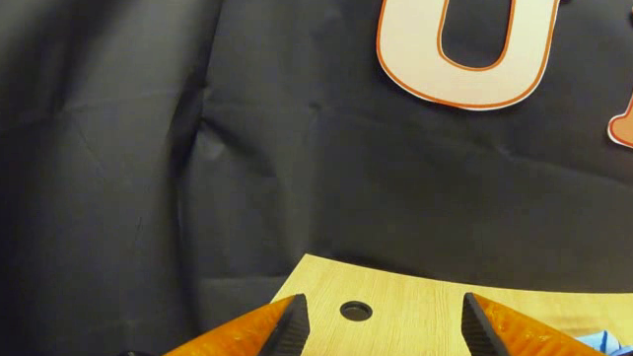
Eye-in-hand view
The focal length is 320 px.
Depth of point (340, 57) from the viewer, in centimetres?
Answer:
Approximately 52.5 centimetres.
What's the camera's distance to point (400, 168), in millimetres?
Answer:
Approximately 534 millimetres.
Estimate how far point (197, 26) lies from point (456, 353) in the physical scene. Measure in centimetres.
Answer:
Approximately 71.2 centimetres.
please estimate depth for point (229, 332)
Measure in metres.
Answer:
Approximately 0.116 metres.
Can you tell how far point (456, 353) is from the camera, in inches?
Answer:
Approximately 15.1 inches.
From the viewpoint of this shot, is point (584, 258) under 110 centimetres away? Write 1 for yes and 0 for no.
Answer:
1
